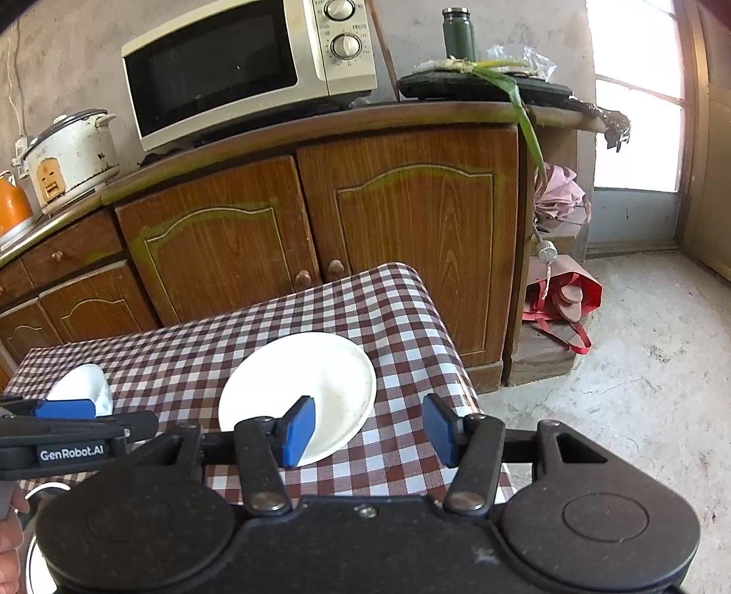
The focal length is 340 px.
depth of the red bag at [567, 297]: 83.2 cm
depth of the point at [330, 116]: 45.0 cm
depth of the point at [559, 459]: 6.6 cm
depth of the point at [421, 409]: 32.0 cm
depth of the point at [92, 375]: 34.3 cm
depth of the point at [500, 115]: 44.3 cm
